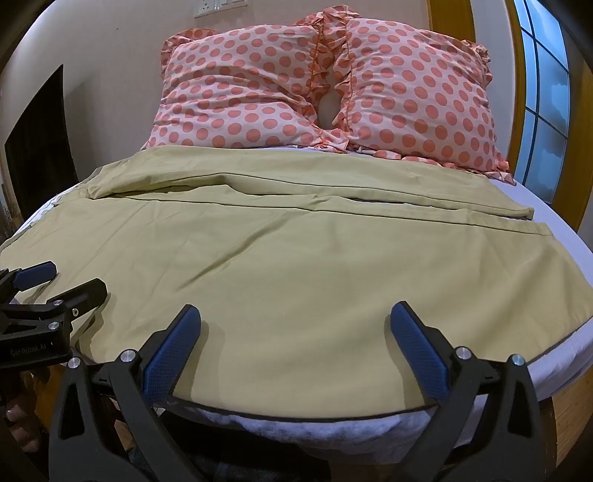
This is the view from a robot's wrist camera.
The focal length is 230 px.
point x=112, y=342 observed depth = 9.1 cm
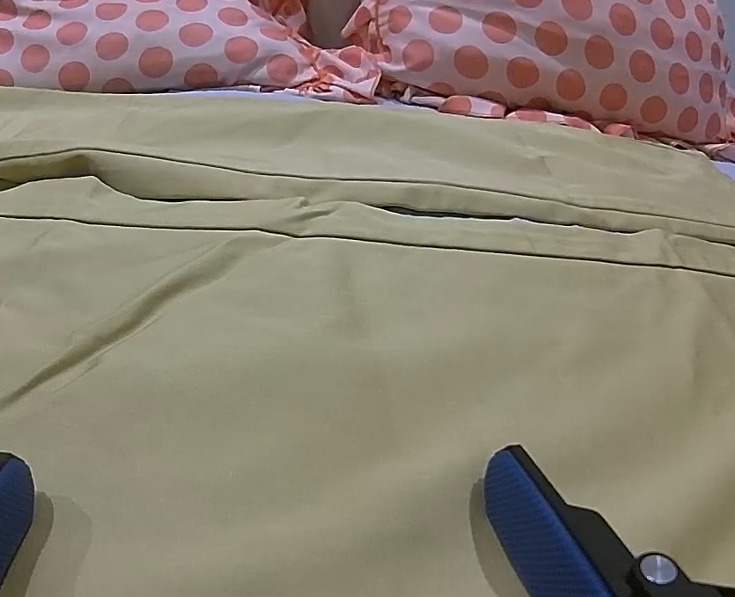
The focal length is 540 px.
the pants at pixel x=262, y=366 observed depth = 14.4 cm
